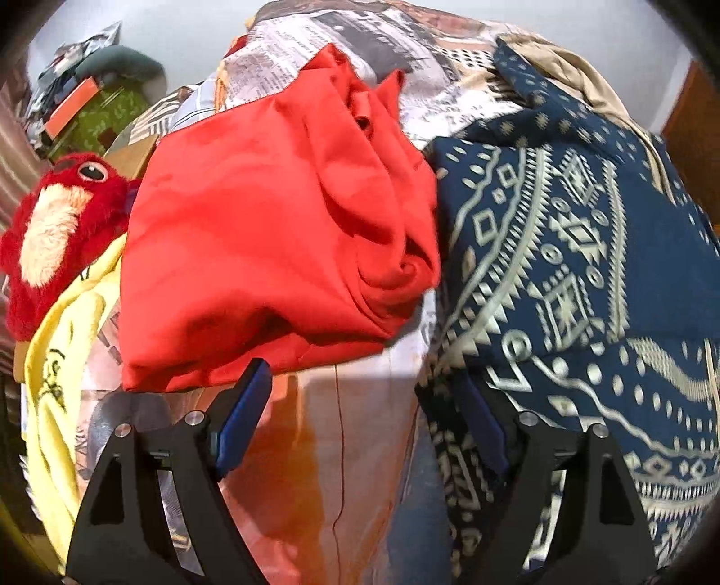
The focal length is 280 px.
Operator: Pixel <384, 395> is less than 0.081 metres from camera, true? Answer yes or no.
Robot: No
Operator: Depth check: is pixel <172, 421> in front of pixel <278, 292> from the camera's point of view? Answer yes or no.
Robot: No
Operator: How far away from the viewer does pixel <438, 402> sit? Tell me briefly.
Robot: Maybe 0.107 metres.
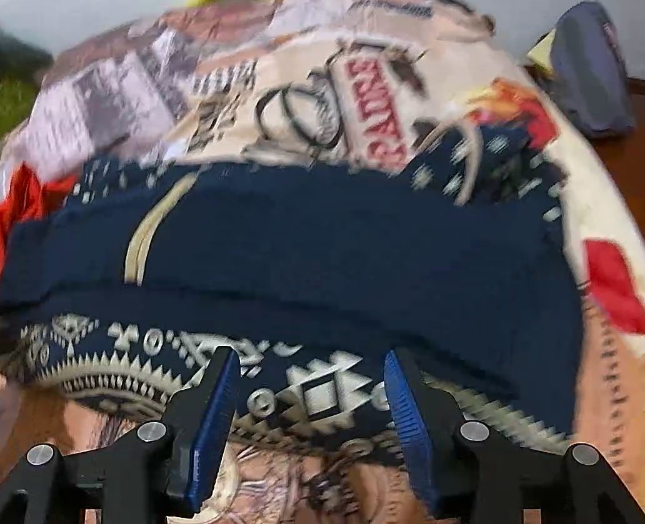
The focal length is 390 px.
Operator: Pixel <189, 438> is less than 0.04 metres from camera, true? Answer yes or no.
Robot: No
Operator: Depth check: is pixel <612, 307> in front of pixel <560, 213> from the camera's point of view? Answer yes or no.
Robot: No
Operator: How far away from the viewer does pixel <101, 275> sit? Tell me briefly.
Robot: Maybe 0.194 metres.
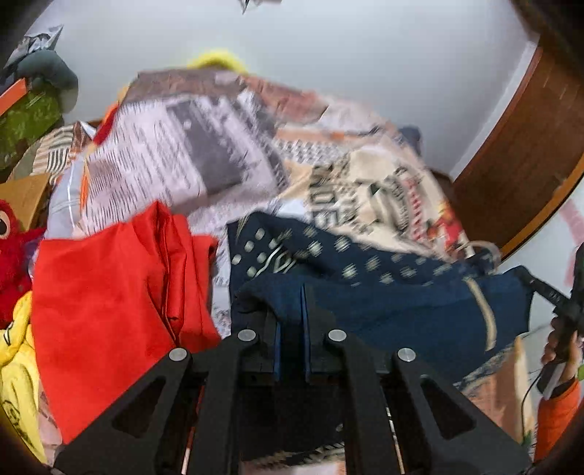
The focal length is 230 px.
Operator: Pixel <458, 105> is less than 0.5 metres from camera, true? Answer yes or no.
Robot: No
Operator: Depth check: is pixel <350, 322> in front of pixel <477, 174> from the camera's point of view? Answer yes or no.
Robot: Yes
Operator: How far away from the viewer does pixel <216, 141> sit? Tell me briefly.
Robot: Maybe 0.283 metres.
